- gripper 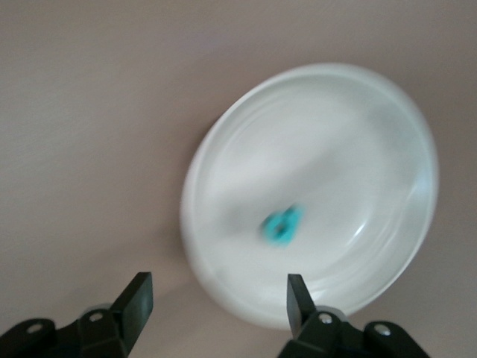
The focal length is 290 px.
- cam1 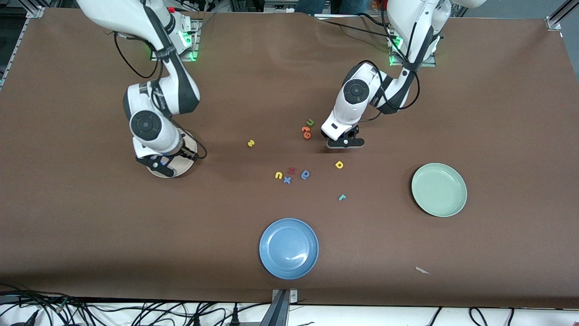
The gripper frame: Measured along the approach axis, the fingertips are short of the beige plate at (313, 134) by 69 millimeters.
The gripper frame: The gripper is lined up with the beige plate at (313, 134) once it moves 68 millimeters right and 87 millimeters up.
